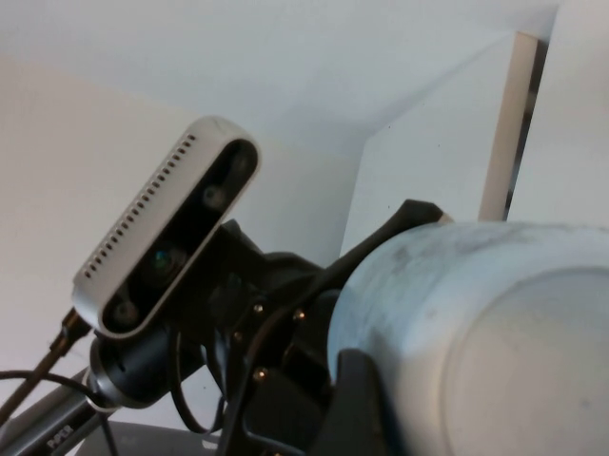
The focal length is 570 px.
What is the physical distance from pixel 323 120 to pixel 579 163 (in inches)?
19.81

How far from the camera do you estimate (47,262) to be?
86.6 cm

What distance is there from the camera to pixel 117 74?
2.865 ft

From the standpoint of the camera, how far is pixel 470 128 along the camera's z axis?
2.015 ft

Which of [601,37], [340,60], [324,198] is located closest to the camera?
[601,37]

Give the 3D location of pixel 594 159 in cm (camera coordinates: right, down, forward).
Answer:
(22.0, -5.6, 42.7)

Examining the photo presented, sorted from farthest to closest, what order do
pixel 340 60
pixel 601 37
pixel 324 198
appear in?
1. pixel 324 198
2. pixel 340 60
3. pixel 601 37

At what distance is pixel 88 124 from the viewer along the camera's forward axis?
35.48 inches

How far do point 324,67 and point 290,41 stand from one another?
2.60 inches

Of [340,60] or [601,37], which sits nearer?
[601,37]

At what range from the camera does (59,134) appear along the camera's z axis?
88.9 cm

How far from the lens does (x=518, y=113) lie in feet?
1.88

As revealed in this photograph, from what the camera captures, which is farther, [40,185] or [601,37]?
[40,185]

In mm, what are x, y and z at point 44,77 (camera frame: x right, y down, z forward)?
(-388, -242, 889)

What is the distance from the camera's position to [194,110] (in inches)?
37.17

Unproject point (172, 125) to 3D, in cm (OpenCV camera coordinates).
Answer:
(-20.2, -17.8, 93.8)

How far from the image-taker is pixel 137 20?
0.72 meters

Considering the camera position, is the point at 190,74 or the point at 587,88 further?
the point at 190,74

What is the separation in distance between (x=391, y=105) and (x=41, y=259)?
564mm

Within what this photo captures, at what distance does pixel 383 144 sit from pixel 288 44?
0.22 m

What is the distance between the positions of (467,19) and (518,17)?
0.05m

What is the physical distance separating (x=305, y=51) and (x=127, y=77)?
1.035 ft

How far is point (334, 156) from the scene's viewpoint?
102.4cm
